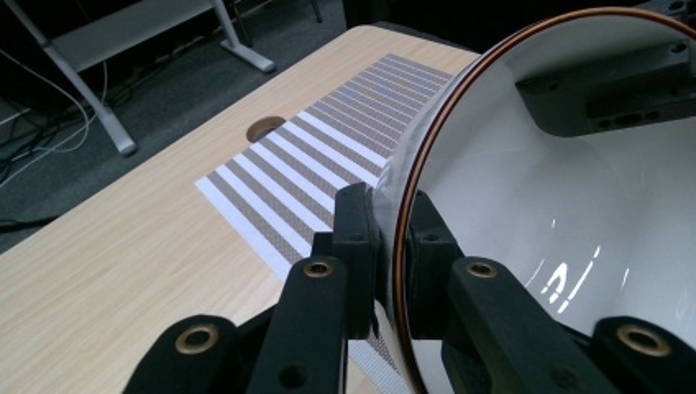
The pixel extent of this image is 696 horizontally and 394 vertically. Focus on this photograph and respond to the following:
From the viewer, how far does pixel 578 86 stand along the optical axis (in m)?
0.087

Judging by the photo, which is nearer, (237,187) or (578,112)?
(578,112)

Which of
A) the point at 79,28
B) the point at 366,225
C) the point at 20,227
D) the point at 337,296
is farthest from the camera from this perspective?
the point at 79,28

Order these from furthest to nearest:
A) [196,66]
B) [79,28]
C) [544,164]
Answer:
[196,66] > [79,28] > [544,164]

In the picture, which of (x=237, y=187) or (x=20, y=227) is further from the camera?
(x=20, y=227)

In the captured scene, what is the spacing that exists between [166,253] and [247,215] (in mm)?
79

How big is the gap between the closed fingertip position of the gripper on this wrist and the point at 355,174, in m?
0.233

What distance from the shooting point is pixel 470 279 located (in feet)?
0.213

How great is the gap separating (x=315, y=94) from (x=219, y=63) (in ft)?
5.808

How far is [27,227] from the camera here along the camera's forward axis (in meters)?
1.362

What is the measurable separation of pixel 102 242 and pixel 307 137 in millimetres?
230

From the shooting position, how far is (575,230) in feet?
0.482

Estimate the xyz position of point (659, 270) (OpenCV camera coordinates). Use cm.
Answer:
(11.9, 2.8, 13.5)

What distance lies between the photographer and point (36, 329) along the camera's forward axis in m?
0.294

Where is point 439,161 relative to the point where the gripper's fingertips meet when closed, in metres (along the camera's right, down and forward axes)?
(0.023, -0.020, 0.013)

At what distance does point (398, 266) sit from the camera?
2.80 inches

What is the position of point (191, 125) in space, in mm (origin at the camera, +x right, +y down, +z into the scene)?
(-714, -327, 1617)

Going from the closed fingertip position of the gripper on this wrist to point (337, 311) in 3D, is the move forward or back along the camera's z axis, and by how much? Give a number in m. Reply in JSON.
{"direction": "back", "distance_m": 0.054}

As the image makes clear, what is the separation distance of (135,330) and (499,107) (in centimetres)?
30.2

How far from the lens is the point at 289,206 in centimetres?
33.4

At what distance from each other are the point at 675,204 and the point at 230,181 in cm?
34.2

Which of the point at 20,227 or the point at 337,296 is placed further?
the point at 20,227

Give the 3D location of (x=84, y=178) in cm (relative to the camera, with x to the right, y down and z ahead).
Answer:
(-111.6, -8.1, 149.7)

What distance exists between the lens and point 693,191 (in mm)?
118

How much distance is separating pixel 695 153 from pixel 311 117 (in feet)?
1.148

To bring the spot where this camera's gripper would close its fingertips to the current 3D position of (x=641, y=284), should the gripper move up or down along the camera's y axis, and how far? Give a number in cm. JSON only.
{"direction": "down", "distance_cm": 2.8}

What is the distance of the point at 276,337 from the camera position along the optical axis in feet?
0.172
